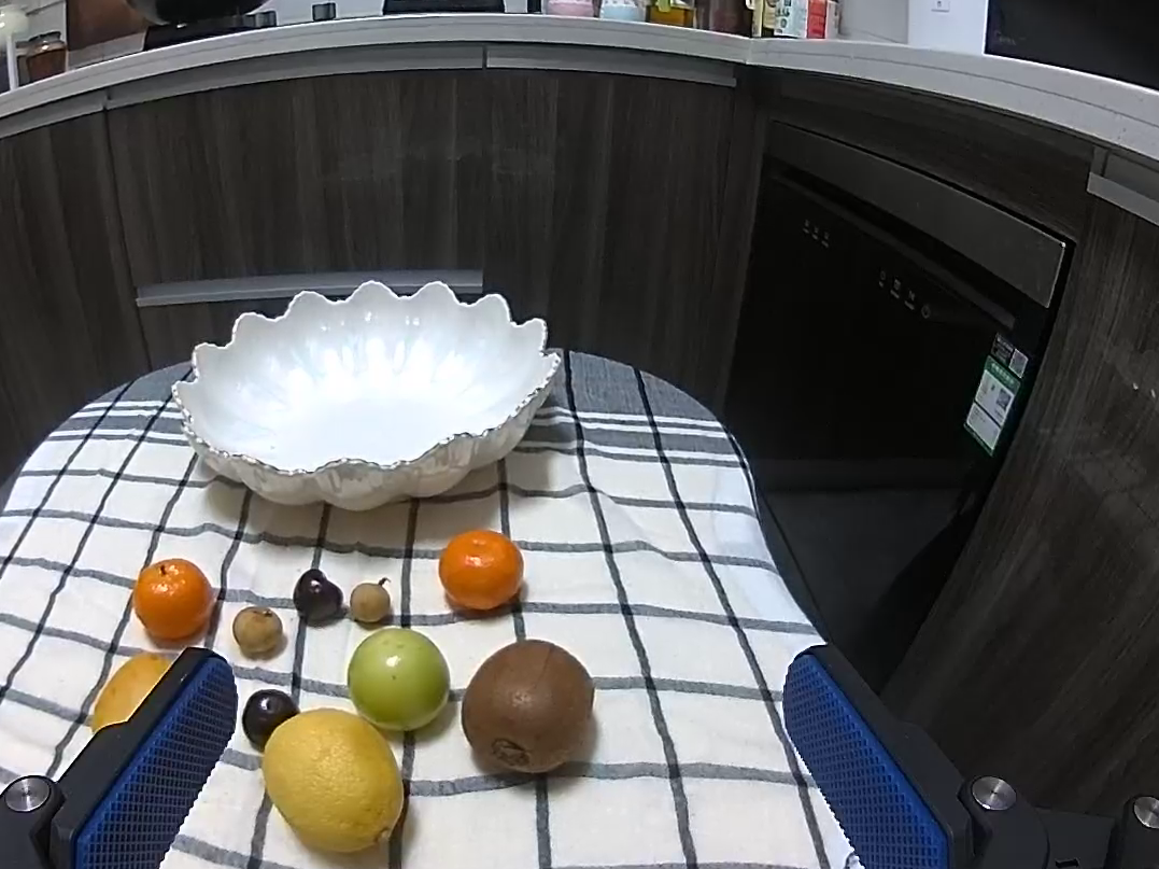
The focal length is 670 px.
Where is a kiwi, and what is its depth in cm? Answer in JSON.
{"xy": [532, 695], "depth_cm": 26.4}
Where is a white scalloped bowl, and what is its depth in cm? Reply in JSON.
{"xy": [370, 398], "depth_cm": 56.0}
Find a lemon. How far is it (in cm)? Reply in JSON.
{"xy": [328, 768], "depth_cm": 22.6}
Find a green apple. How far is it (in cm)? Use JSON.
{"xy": [400, 681], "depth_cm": 28.1}
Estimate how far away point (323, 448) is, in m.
0.50
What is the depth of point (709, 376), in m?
1.08
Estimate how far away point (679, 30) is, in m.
0.76
